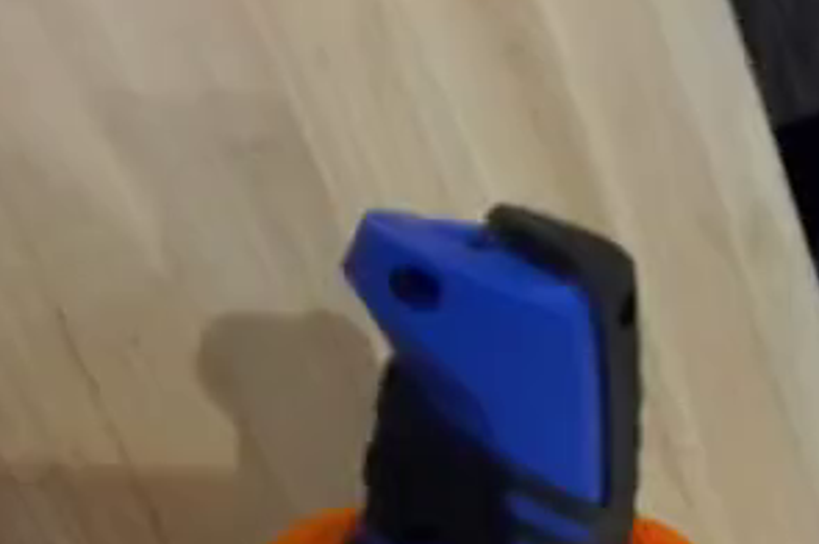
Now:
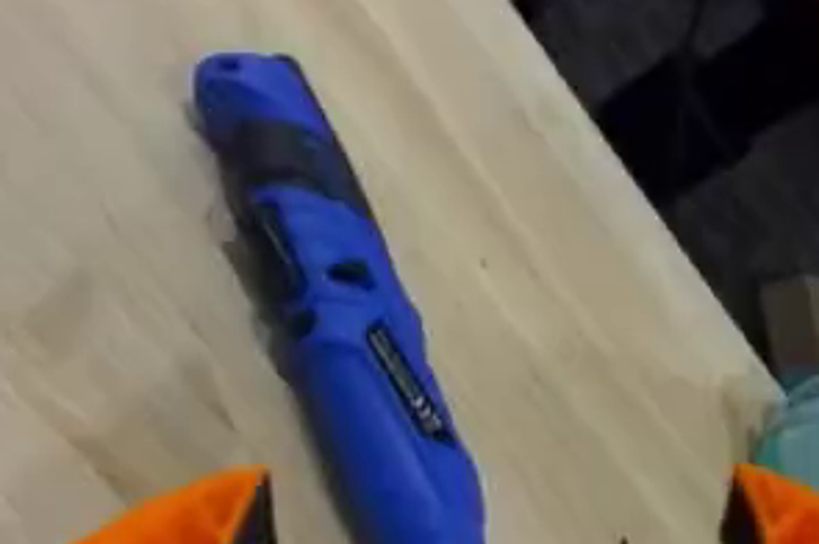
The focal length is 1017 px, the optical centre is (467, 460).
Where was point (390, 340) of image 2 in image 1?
moved
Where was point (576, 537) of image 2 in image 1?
hidden
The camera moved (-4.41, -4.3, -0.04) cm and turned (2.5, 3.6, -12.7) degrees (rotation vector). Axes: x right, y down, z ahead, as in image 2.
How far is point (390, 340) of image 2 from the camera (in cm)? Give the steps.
In image 1: it moved, so can't triangulate
Depth: about 20.7 cm
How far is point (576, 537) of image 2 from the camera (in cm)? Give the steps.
In image 1: hidden, so can't triangulate
Depth: about 27.0 cm
